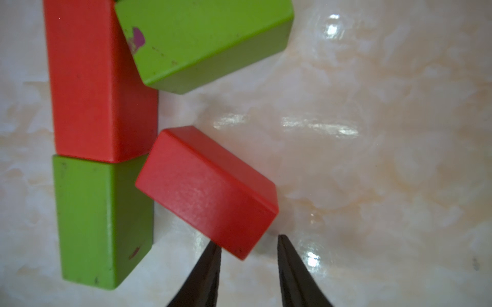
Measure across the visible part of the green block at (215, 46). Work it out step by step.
Actual span ~ 6.7 cm
Edge pixels: (130, 46), (285, 46)
Span in pixels = 285 - 130 = 155 px
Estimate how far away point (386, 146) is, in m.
0.094
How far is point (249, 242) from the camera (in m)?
0.073
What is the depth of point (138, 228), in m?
0.096
